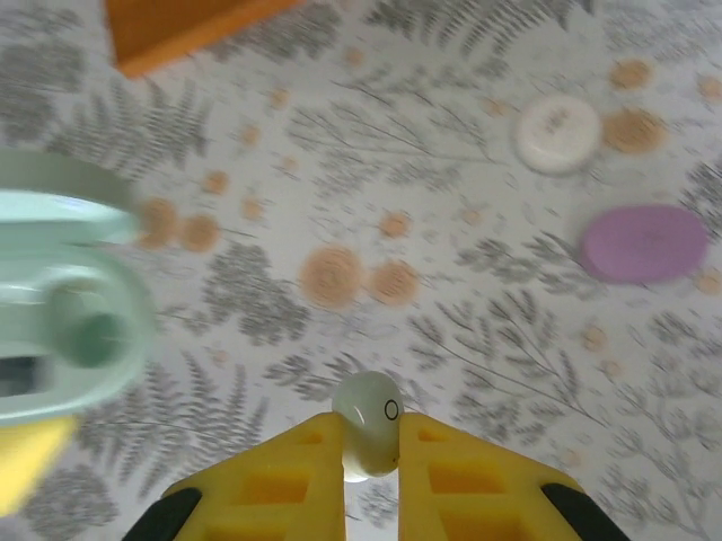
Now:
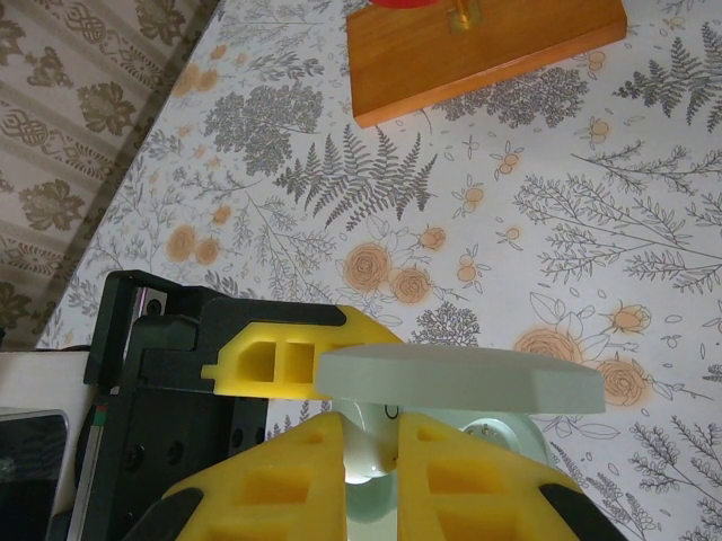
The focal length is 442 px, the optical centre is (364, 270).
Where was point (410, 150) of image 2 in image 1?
[183, 98]
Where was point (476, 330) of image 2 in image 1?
[266, 264]
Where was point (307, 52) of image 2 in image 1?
[61, 3]
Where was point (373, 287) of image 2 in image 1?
[161, 244]
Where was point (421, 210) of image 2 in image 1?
[201, 156]
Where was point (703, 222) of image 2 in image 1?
[444, 129]
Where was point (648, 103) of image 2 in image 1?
[392, 29]
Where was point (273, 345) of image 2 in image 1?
out of view
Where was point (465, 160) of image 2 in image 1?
[238, 101]
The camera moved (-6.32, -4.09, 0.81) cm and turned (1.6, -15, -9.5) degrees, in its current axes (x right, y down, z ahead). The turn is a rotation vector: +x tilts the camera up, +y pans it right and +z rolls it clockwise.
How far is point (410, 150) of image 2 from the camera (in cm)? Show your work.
Match in image 1: (183, 98)
Lens distortion: small
Without the rotation = (183, 98) rotated by (-1.6, 15, 9.5) degrees = (335, 105)
Shift in x = 335 - 410 = -75 px
Pixels from centre = 335 - 364 = -29 px
Depth = (focal length × move right - pixels from centre × move ahead) / shift = (442 × (-6.32) - (-29) × 0.81) / (-75) = (-2793.44 - (-23.49)) / (-75) = -2769.95 / (-75) = 36.9 cm
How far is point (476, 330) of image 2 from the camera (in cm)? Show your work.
Match in image 1: (266, 264)
Lens distortion: small
Without the rotation = (266, 264) rotated by (-1.6, 15, 9.5) degrees = (384, 270)
Shift in x = 384 - 476 = -92 px
Pixels from centre = 384 - 364 = 20 px
Depth = (focal length × move right - pixels from centre × move ahead) / shift = (442 × (-6.32) - 20 × 0.81) / (-92) = (-2793.44 - 16.2) / (-92) = -2809.64 / (-92) = 30.5 cm
